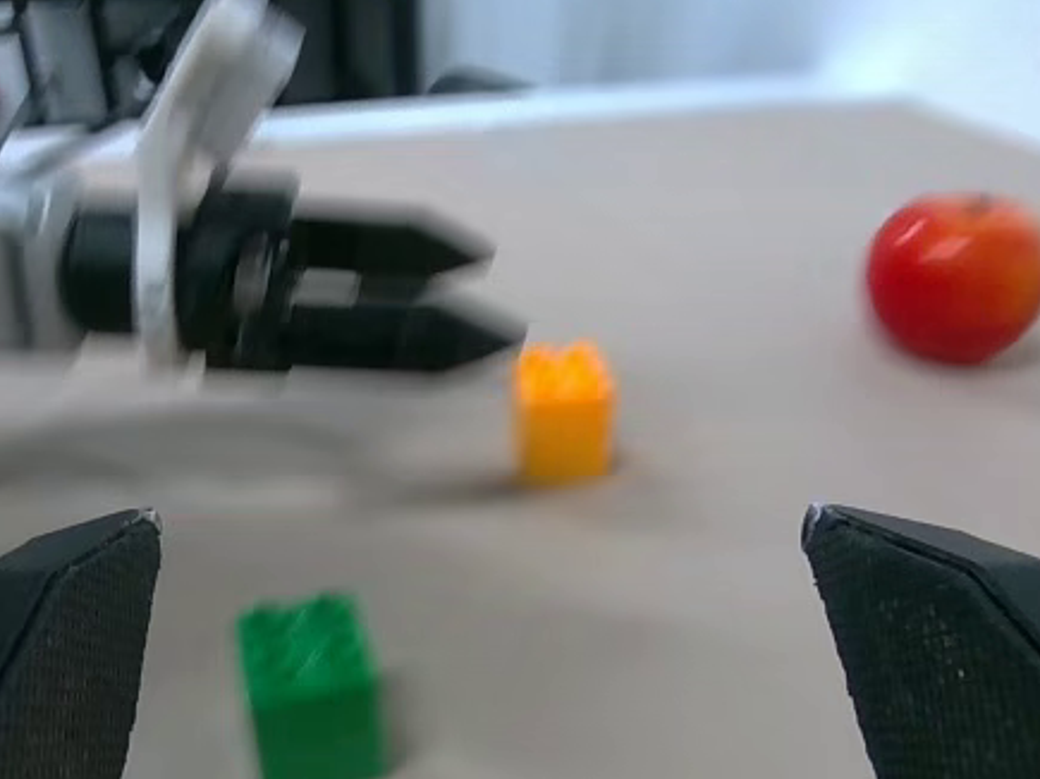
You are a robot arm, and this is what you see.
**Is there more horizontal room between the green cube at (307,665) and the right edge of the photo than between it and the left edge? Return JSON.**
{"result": "yes"}

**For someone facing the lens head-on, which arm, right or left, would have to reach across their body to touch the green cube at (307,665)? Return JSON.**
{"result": "left"}

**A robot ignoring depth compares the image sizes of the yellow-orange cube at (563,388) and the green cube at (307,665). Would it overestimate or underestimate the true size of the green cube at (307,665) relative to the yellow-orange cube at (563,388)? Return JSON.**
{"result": "overestimate"}

